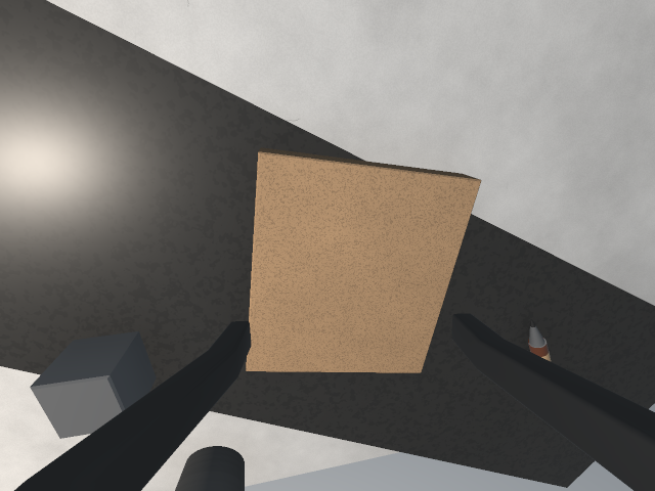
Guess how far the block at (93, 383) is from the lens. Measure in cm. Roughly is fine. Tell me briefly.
17 centimeters.
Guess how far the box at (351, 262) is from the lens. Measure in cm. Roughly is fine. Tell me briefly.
19 centimeters.
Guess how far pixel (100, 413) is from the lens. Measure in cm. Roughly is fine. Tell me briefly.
18 centimeters.
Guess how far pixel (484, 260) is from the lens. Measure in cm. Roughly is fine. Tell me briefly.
23 centimeters.
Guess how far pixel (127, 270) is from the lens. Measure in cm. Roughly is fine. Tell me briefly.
20 centimeters.
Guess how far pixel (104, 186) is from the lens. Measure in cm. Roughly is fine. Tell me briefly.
18 centimeters.
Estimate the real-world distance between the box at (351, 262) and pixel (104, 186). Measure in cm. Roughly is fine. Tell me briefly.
They're about 14 centimeters apart.
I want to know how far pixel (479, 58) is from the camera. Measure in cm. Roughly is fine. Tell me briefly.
Maybe 18 centimeters.
